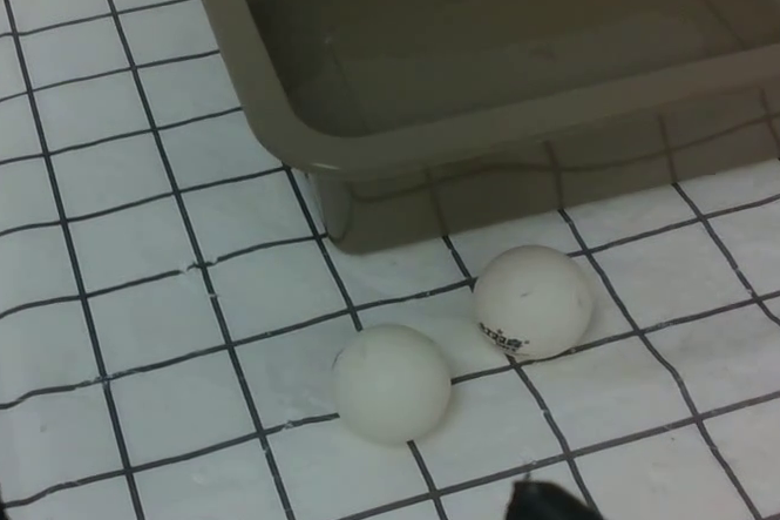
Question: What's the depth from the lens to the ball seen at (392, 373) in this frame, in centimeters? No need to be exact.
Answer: 35 cm

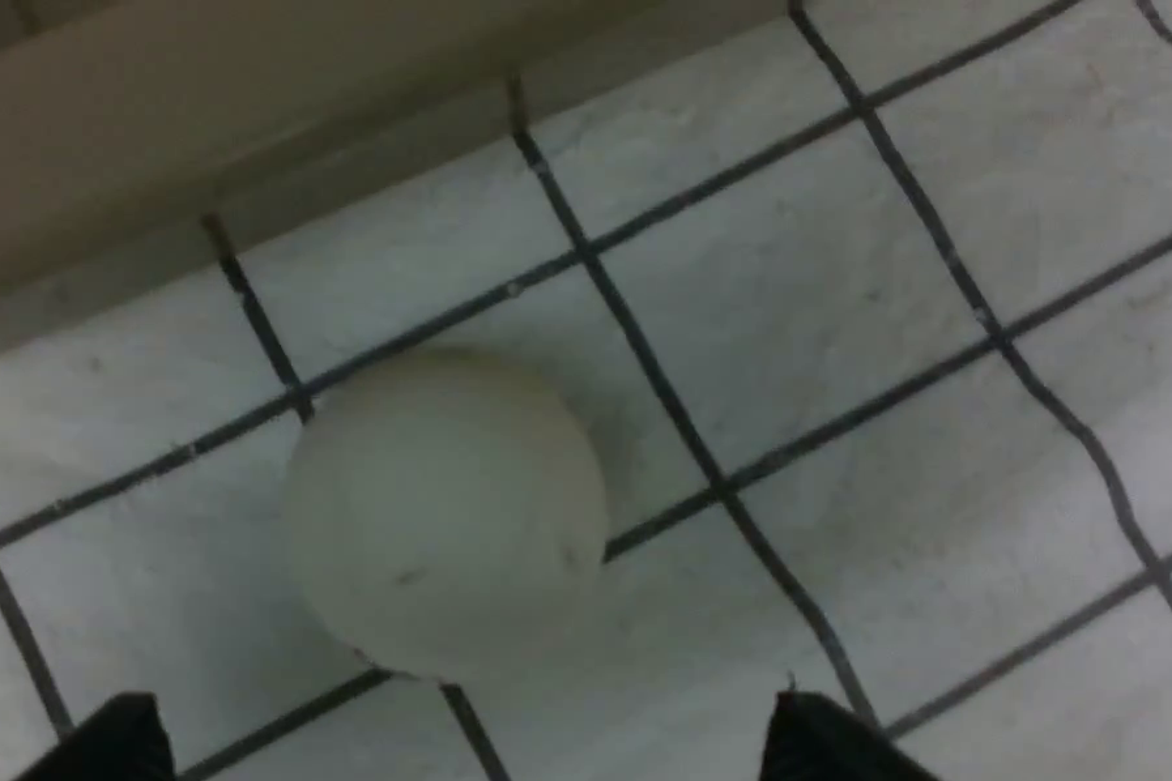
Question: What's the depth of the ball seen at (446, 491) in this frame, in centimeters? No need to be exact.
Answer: 13 cm

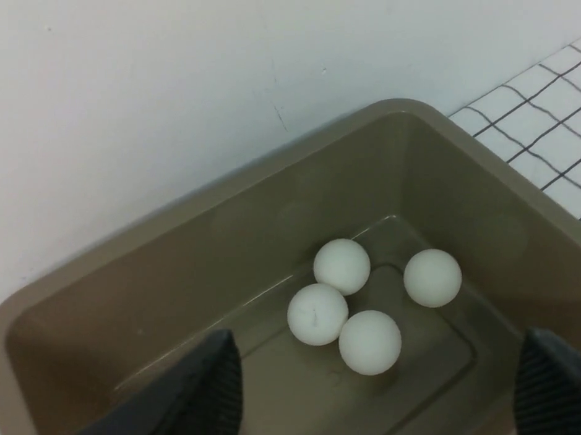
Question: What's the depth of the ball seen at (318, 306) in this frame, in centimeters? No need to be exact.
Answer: 36 cm

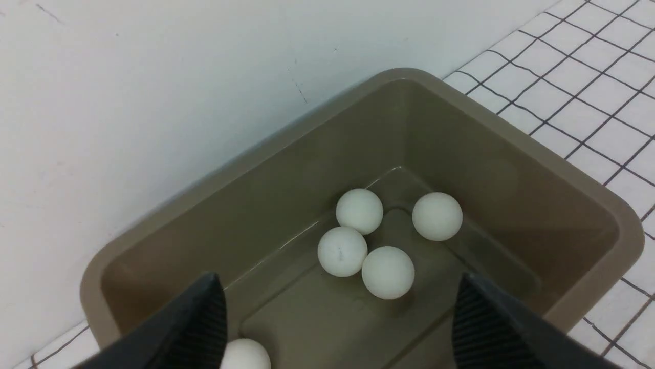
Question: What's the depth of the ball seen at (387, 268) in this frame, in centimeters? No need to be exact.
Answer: 34 cm

